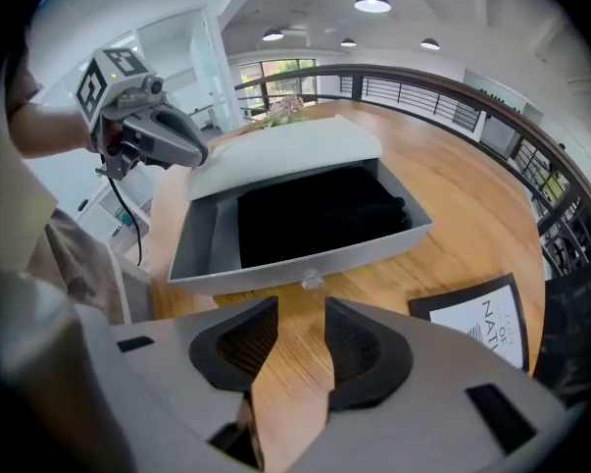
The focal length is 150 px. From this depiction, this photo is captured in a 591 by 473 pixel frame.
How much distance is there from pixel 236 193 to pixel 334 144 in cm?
15.1

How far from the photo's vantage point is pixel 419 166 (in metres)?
0.239

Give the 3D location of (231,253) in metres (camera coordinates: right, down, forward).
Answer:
(-0.078, 0.021, 0.174)

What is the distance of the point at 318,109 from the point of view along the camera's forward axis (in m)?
0.518

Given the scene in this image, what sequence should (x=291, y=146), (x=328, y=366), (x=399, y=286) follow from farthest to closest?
(x=291, y=146), (x=399, y=286), (x=328, y=366)

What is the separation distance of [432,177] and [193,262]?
416mm

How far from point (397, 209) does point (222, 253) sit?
202mm

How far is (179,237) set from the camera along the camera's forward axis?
126 millimetres

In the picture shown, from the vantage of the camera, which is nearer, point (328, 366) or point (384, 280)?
point (328, 366)

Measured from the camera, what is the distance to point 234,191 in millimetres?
205

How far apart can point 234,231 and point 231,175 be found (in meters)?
0.074

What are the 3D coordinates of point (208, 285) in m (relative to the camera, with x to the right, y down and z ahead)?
(-0.076, 0.043, 0.118)

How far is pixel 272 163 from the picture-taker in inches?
6.02

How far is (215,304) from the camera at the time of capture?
0.150 m

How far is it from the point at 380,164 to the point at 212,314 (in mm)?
219

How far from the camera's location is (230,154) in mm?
171

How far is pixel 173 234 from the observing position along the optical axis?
21.8 cm

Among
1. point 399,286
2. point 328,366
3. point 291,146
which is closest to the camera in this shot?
point 328,366

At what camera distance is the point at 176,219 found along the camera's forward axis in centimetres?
23.8

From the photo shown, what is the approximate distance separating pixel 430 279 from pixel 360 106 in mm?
796

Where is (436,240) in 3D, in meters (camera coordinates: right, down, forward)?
(0.187, 0.008, 0.152)

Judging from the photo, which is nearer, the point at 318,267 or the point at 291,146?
the point at 318,267

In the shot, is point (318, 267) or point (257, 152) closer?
point (318, 267)
